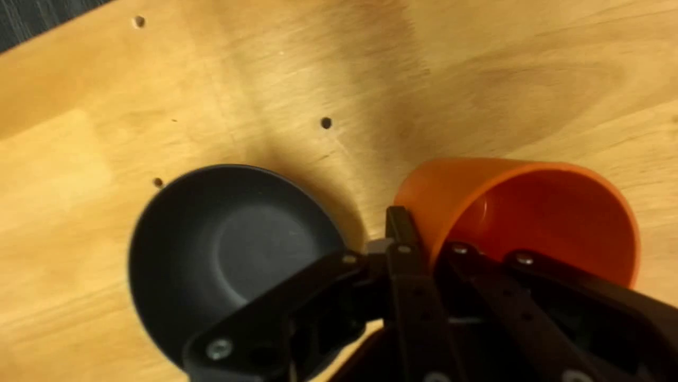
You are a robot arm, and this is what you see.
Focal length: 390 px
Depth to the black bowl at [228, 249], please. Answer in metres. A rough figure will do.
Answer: 0.34 metres
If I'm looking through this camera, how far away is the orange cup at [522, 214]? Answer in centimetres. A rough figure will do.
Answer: 20 centimetres
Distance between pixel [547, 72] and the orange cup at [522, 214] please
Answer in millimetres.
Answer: 145 millimetres
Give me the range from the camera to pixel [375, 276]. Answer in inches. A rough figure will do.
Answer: 5 inches
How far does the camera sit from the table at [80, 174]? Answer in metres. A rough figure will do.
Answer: 0.35 metres
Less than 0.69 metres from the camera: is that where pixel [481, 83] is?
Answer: yes
